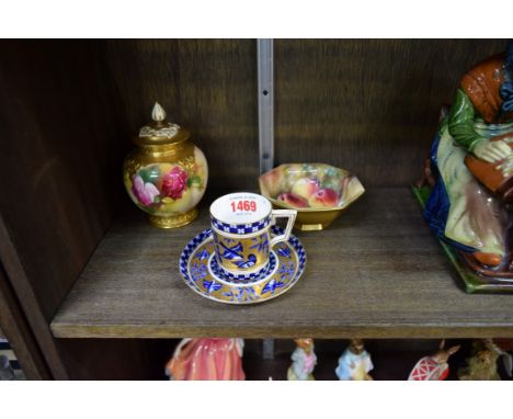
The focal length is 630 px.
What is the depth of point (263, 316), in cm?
54.5
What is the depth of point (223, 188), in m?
0.717
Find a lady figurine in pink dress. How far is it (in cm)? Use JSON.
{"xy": [207, 360], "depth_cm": 75.2}
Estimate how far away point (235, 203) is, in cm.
59.9
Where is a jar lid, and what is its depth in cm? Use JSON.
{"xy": [160, 129], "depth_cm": 61.4}
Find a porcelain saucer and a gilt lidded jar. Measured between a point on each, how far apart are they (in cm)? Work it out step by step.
Porcelain saucer: at (234, 286), depth: about 57.2 cm
Gilt lidded jar: at (166, 172), depth: about 61.3 cm
Difference in the image plane: about 12.5 cm
Depth difference = 61.3 - 57.2 = 4.1 cm
Distance = sqrt(difference in the image plane^2 + depth difference^2) = sqrt(12.5^2 + 4.1^2) = 13.2 cm
